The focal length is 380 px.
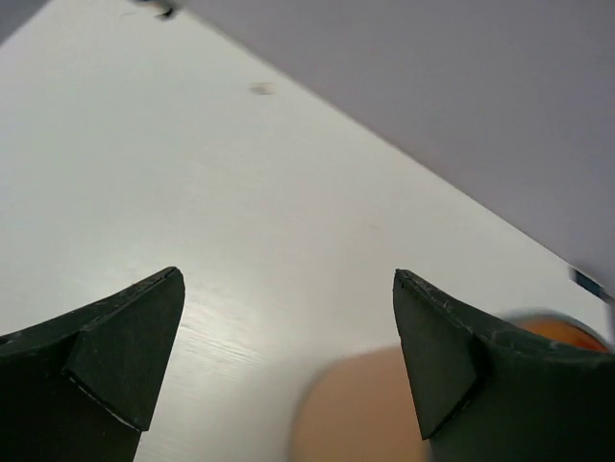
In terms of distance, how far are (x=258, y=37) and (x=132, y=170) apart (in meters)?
0.27

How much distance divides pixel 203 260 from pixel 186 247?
0.02m

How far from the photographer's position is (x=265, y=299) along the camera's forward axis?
0.45m

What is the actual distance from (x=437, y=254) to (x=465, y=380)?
0.57 metres

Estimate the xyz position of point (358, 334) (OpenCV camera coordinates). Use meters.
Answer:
(0.077, 0.131, 0.497)

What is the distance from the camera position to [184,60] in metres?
0.52

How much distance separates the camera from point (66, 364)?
77mm

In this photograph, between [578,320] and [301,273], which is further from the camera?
[578,320]

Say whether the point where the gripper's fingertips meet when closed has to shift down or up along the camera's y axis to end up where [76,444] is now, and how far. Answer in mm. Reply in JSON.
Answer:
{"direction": "down", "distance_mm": 29}

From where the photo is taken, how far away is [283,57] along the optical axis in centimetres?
55.4

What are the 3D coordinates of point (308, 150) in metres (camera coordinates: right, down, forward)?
(0.013, -0.125, 0.565)

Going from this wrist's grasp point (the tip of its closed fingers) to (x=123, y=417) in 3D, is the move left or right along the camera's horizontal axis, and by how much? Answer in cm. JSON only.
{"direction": "left", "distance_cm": 4.2}

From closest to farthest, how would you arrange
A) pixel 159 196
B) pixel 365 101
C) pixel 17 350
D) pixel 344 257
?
pixel 17 350 → pixel 159 196 → pixel 344 257 → pixel 365 101

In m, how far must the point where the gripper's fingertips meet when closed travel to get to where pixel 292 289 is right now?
0.33

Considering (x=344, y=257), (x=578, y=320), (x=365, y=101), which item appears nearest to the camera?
(x=344, y=257)

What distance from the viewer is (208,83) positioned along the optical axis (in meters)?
0.52

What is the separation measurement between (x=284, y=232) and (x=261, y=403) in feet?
0.68

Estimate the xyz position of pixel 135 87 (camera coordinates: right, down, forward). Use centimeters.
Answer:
(-20.7, -18.6, 47.2)

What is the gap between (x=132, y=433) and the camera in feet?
0.35

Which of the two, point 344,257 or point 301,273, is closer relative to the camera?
point 301,273

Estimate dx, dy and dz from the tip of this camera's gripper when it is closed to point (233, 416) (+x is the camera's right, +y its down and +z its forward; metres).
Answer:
(-0.064, 0.173, 0.244)

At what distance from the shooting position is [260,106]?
0.55 metres

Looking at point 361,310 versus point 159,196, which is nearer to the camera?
point 159,196

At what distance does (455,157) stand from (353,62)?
23.8 centimetres

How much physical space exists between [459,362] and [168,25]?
589 mm

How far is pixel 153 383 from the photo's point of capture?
4.74 inches

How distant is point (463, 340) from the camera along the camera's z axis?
0.08m
